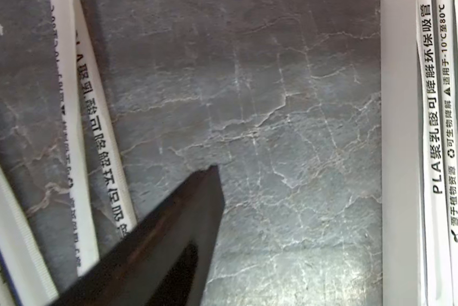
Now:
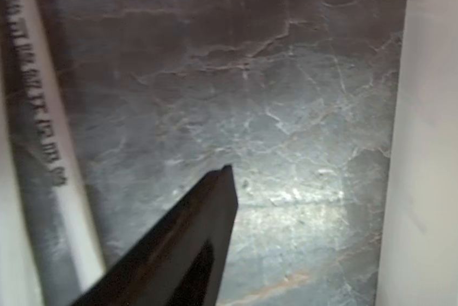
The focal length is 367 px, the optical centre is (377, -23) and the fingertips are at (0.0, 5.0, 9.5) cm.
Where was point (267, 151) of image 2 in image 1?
[276, 203]
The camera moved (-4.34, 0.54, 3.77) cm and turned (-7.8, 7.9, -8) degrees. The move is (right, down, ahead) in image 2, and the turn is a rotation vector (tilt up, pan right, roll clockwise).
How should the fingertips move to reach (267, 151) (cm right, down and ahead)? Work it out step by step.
Match in image 1: (276, 203)
Lens distortion: small
With the camera's turn undone = (276, 203) rotated by (7.8, -7.9, 8) degrees = (201, 130)
Disparity in x = 201 - 267 = -66 px
Pixels from centre = 201 - 377 = -176 px
Depth = (focal length * move right - pixels from centre * move ahead) / disparity = (367 * (-4.34) - (-176) * 3.77) / (-66) = (-1592.78 - (-663.52)) / (-66) = -929.26 / (-66) = 14.1 cm
Right of the camera ~ -4.2 cm
Down from the camera ~ 6.2 cm
From the fingertips = (right, down, depth) - fingertips = (-4.2, 6.2, 14.1) - (0.0, 5.0, 9.5) = (-4.2, 1.2, 4.6) cm
Would the fingertips close on that exact spot? no
